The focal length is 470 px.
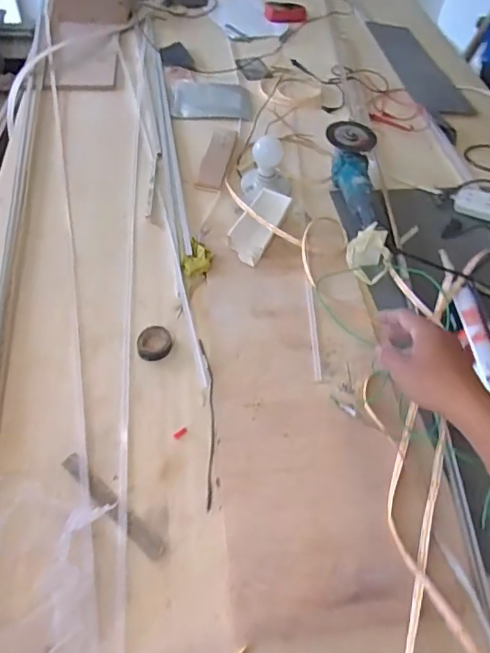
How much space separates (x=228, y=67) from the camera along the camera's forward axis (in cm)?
118.8

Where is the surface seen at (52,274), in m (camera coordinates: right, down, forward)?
(-0.312, -0.085, 0.769)

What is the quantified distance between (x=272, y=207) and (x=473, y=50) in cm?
148.2

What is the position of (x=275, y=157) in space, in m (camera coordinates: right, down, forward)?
(0.055, -0.308, 0.861)

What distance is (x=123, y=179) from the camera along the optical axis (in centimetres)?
91.6

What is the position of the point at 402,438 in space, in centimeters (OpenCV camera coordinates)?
(20.7, 14.8, 62.4)

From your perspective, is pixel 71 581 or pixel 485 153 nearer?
pixel 71 581

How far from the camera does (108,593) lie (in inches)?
20.03

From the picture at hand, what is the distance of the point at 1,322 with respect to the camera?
698mm

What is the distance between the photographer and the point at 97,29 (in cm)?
122.7

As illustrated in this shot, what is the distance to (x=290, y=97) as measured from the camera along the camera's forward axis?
1.127m

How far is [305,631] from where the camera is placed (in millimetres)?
502

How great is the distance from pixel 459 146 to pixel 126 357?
2.897ft

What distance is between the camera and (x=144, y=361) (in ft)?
2.246

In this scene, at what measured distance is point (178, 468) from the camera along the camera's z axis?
1.969 feet

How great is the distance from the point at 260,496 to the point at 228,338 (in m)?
0.239

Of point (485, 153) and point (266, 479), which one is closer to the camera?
point (266, 479)

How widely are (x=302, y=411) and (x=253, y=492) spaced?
0.427 ft

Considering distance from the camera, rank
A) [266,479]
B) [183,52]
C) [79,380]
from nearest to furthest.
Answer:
[266,479] → [79,380] → [183,52]

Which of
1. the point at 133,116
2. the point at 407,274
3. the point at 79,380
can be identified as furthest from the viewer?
the point at 133,116

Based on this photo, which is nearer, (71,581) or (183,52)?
(71,581)

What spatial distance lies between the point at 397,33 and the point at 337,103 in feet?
1.481

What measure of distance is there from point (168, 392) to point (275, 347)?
0.172 metres
